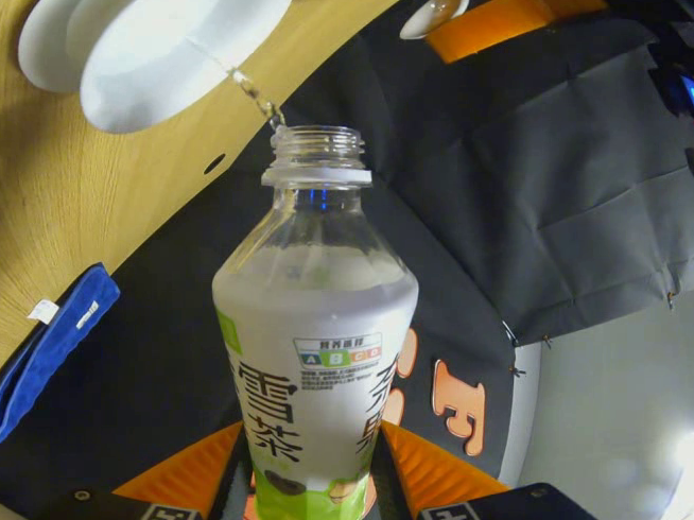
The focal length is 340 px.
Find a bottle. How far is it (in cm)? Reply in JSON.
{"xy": [316, 284], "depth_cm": 7.8}
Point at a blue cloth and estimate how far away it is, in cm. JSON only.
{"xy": [85, 316], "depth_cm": 41.2}
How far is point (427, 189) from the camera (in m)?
0.914
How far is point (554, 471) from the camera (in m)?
1.167
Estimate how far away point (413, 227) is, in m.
0.944
